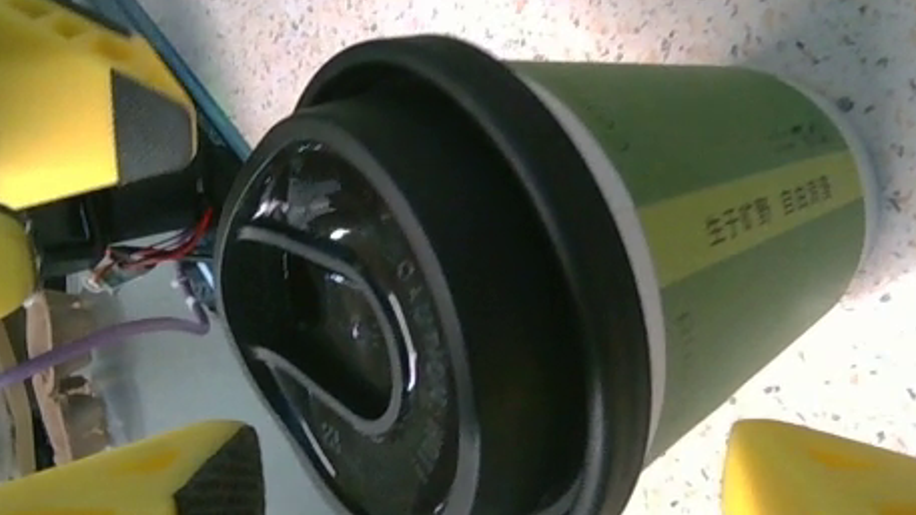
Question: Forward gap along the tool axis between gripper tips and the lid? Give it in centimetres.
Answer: 1.4 cm

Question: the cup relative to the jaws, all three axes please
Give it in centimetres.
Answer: 0.2 cm right, 1.7 cm up and 1.4 cm forward

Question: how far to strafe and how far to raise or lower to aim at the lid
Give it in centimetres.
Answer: 0.7 cm left and 1.4 cm up

